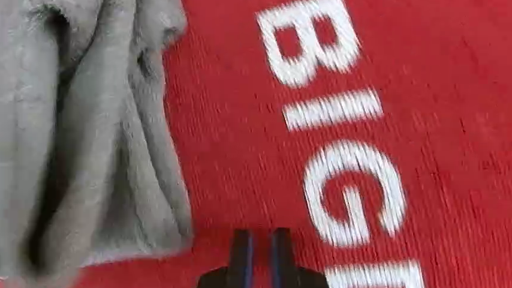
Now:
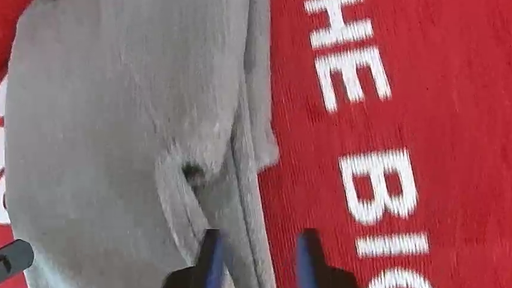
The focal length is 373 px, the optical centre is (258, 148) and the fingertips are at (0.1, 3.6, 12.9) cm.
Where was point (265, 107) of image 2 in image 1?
out of view
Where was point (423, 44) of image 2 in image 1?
out of view
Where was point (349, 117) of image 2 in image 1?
out of view
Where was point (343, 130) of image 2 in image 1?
out of view
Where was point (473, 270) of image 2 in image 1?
[448, 141]
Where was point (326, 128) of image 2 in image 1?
out of view
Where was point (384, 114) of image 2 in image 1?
out of view
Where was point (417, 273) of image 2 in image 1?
[370, 146]
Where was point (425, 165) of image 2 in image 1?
[365, 8]
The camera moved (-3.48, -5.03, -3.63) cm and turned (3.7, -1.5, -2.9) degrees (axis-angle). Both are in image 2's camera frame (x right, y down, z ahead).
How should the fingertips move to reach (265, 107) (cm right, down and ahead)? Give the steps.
Match in image 1: out of view, so can't triangulate
Depth ≈ 20.2 cm
Right of the camera = (x − centre x) × depth ÷ focal length = (265 − 258) × 20.2 ÷ 373 = 0.4 cm
Down from the camera = (y − centre y) × depth ÷ focal length = (107 − 148) × 20.2 ÷ 373 = -2.2 cm
Offset = (right, down, depth) − fingertips = (0.4, -2.2, 20.2) − (0.1, 3.6, 12.9) = (0.3, -5.8, 7.3) cm
Would closing now pinch that exact spot? no
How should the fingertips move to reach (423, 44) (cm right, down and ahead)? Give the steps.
Match in image 1: out of view, so can't triangulate
Depth ≈ 17.7 cm
Right of the camera ≈ 8.7 cm
Down from the camera ≈ -5.5 cm
Offset = (right, down, depth) − fingertips = (8.7, -5.5, 17.7) − (0.1, 3.6, 12.9) = (8.6, -9.1, 4.8) cm
Would closing now pinch that exact spot? no
